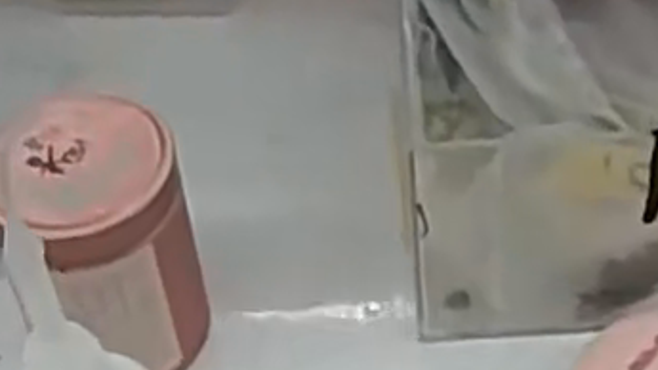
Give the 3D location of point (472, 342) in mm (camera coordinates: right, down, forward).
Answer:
(36, 40, 336)

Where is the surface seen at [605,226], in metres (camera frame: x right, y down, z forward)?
(0.067, 0.010, 0.325)

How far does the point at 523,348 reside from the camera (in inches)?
13.10

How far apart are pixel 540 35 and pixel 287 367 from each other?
103 mm

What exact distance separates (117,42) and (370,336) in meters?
0.13

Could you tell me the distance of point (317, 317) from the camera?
1.131 ft

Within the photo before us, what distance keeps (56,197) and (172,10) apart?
0.14m

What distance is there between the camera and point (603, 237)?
0.33m

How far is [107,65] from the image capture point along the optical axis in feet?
1.32

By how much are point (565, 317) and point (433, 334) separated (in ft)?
0.11

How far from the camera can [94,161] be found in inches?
11.60

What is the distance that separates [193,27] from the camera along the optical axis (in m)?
0.42

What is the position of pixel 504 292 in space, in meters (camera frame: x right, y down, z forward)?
(0.043, 0.027, 0.330)

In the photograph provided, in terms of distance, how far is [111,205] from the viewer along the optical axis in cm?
28.9

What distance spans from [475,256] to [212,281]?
0.07 m

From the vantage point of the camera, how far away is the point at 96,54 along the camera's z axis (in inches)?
15.73

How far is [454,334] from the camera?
332 mm
